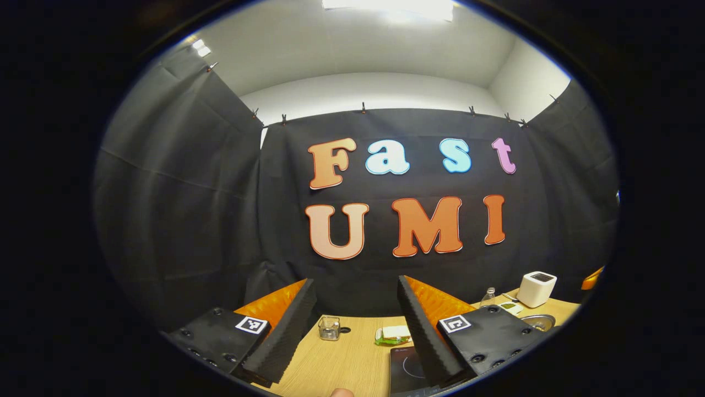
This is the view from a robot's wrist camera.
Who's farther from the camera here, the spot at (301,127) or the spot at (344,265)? the spot at (301,127)
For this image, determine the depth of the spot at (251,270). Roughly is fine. 28 inches
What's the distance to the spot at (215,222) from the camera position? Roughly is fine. 22 inches
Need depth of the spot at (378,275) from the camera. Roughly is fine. 30 inches
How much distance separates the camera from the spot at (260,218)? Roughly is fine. 35 inches
